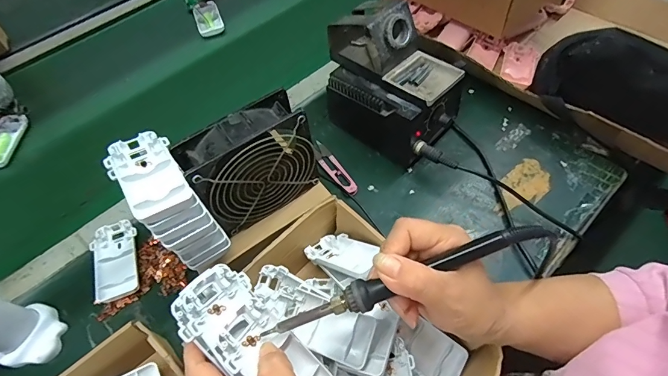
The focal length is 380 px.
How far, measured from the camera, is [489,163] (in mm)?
505

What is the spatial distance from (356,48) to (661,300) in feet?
1.39

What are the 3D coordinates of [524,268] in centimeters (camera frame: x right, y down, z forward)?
(21.6, 9.1, 43.1)

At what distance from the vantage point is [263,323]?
283mm

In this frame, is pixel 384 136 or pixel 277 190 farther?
pixel 384 136

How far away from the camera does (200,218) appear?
0.33 m

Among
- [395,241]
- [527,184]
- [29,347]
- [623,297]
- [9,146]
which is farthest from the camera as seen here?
[9,146]

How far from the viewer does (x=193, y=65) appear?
66.5 cm

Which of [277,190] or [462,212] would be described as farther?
[462,212]

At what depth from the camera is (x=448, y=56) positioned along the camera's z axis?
1.876ft

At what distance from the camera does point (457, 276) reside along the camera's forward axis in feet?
0.86

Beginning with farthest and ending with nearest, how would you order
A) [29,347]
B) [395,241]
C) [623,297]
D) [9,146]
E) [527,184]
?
[9,146] → [527,184] → [29,347] → [623,297] → [395,241]

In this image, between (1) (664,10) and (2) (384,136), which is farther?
(1) (664,10)

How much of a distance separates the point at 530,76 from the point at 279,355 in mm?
534

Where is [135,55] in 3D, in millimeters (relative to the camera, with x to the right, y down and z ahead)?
(-348, -233, 667)

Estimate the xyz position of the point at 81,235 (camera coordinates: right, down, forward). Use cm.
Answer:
(-31.6, 5.9, 47.4)

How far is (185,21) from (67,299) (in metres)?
0.52

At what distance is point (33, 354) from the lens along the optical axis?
1.286 feet

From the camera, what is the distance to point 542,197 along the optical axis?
1.555 feet

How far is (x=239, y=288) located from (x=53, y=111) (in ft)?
1.75

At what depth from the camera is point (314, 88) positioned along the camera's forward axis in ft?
1.97

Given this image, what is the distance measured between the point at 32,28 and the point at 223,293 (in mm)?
796

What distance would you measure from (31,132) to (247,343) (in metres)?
0.55
